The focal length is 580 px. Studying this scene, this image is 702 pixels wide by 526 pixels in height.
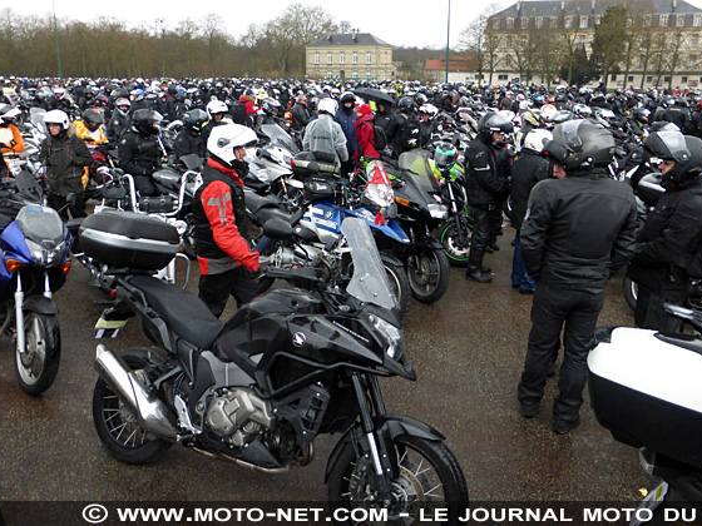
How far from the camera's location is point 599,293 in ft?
11.7

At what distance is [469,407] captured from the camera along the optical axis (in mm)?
4030

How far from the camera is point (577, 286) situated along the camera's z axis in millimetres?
3546

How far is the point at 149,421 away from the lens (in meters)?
3.00

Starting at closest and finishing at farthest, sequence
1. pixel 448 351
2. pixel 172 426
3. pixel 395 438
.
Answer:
pixel 395 438
pixel 172 426
pixel 448 351

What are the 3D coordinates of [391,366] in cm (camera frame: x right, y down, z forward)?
(17, 42, 239)

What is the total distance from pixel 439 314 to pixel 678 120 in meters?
11.4

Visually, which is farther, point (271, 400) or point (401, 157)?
point (401, 157)

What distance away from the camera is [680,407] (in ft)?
6.35

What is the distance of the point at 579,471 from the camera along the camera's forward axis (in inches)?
133

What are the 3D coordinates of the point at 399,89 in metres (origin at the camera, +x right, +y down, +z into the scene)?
(2.24, -8.04, 26.92)

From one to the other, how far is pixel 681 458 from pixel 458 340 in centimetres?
318

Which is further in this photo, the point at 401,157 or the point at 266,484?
the point at 401,157

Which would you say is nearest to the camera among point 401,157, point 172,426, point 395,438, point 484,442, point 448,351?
point 395,438

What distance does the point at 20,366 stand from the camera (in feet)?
13.4

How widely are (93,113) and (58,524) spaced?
8291mm

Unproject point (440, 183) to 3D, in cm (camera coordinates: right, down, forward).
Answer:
(104, -92, 674)

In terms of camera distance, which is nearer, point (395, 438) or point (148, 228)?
point (395, 438)

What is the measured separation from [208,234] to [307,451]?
2.10 m

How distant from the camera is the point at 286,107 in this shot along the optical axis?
23643 mm

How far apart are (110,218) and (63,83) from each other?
40.3 m

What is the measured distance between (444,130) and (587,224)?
995 cm

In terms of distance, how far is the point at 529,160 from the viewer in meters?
5.77
